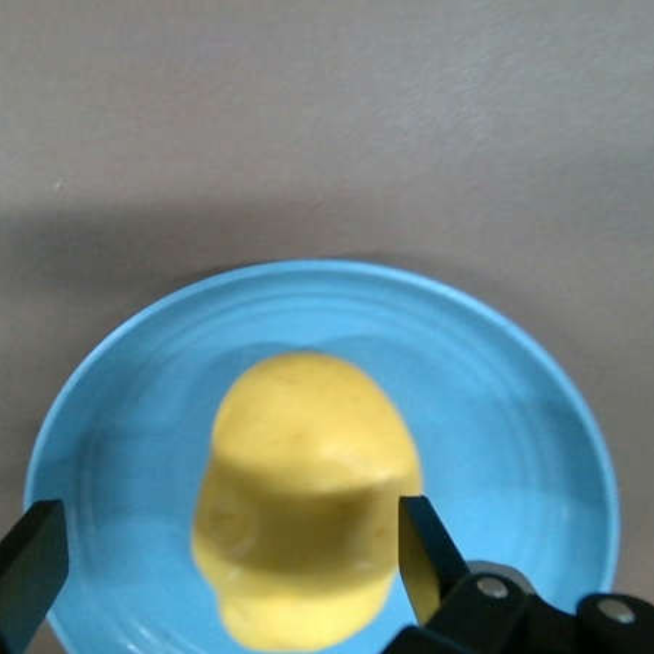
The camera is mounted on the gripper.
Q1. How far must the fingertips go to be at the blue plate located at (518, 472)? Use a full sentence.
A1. From the end effector fingertips to the blue plate located at (518, 472) it is 101 mm.

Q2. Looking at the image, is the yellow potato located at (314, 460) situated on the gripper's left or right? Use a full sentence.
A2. Relative to the end effector, the yellow potato located at (314, 460) falls on the right.

